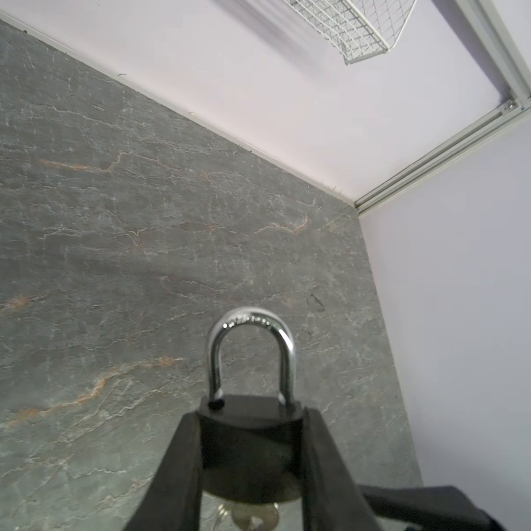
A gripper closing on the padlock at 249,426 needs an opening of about 32 millimeters.
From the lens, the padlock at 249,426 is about 86 millimeters away.
